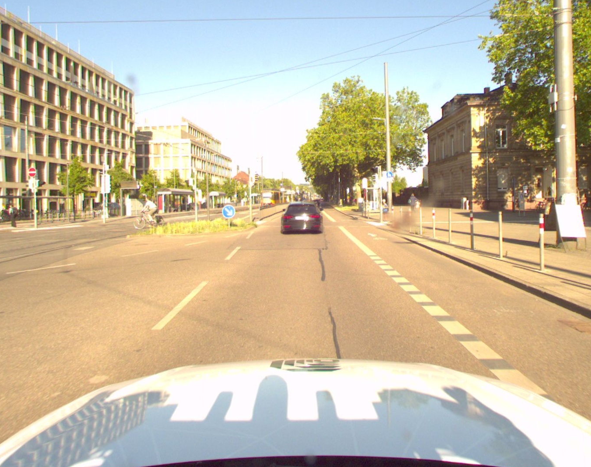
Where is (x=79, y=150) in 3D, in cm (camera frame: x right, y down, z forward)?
(-3342, -1273, 6495)

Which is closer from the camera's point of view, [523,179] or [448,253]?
[448,253]

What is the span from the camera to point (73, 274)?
363 inches

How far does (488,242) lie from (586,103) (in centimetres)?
2017

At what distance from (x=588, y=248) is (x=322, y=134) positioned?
4509 cm

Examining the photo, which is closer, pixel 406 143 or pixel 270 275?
pixel 270 275

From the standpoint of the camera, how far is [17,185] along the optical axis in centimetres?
5170

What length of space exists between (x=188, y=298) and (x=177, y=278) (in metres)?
1.93

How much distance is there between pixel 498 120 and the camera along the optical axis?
1484 inches

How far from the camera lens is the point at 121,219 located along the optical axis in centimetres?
3620

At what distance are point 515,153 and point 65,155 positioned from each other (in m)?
59.1

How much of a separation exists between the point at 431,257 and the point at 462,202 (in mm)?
31658

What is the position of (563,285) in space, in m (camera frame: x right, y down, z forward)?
(4.41, 0.83, 7.01)

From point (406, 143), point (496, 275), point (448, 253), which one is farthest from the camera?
point (406, 143)

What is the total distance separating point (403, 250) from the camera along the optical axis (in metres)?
12.7

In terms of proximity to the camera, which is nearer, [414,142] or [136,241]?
[136,241]

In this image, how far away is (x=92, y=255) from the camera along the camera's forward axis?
12414mm

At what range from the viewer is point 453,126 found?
1712 inches

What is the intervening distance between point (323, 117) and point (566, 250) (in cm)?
5168

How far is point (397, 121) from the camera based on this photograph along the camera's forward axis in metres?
56.3

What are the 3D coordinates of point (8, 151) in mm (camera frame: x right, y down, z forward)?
(-34232, -9794, 50294)

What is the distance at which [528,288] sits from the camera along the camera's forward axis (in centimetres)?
716

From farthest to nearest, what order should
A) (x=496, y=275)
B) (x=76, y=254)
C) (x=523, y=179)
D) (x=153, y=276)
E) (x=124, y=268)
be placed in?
(x=523, y=179) → (x=76, y=254) → (x=124, y=268) → (x=153, y=276) → (x=496, y=275)
